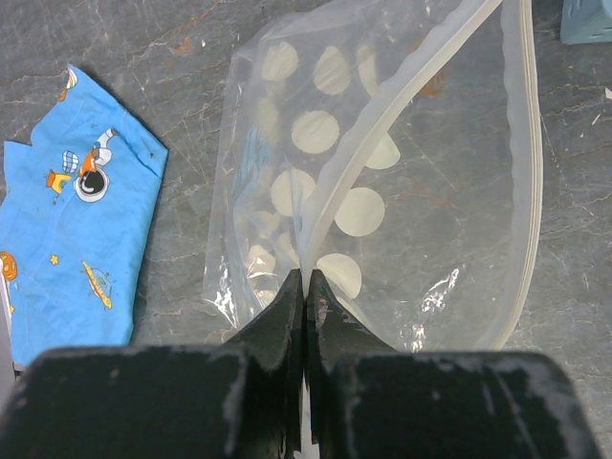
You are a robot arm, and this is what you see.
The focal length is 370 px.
Which is nearer in depth, the point at (119, 312) or the point at (587, 71)?
1: the point at (587, 71)
2: the point at (119, 312)
Answer: 1
Could you check if the point at (77, 155) is closer to the camera than 20 centimetres?
1: Yes
2: No
Answer: 2
Compared to the point at (492, 249), how much farther from the lens is the point at (12, 276)?
1: 7 centimetres
2: 13 centimetres
Answer: 2
What's the distance to the point at (223, 152) from the camera position?
1: 61 centimetres
2: 33 centimetres
3: 18 centimetres
4: 111 centimetres
Answer: 2
Please tell me the depth of the point at (405, 28) as seen from the camera.
1: 28 centimetres
2: 50 centimetres
Answer: 1
